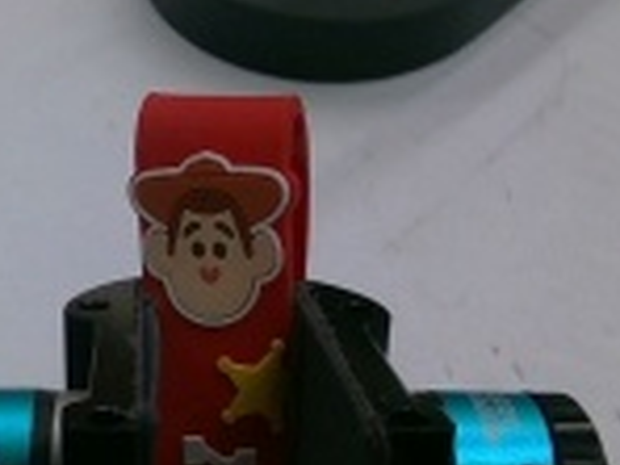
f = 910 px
<question>What's the depth of the red strap at (x=215, y=441) in this frame?
Options: 159 millimetres | 94 millimetres | 33 millimetres | 55 millimetres</question>
<answer>94 millimetres</answer>
<question>need distance the red strap at (x=215, y=441) to pixel (x=282, y=236)
Answer in mm.</question>
<answer>23 millimetres</answer>
<question>Which has more distance from the camera: pixel (x=492, y=412) or pixel (x=433, y=286)?
Options: pixel (x=492, y=412) | pixel (x=433, y=286)</question>
<answer>pixel (x=433, y=286)</answer>
<question>How far into the scene is pixel (x=555, y=387), counting from the camera?
Options: 161 millimetres | 494 millimetres | 282 millimetres</question>
<answer>282 millimetres</answer>
<question>Given pixel (x=496, y=182) and pixel (x=416, y=421), return the one farther from the camera.
Options: pixel (x=416, y=421) | pixel (x=496, y=182)</question>
<answer>pixel (x=496, y=182)</answer>
<question>Give the depth of pixel (x=215, y=278) relative to the camera.
Options: 88 millimetres | 57 millimetres</question>
<answer>88 millimetres</answer>
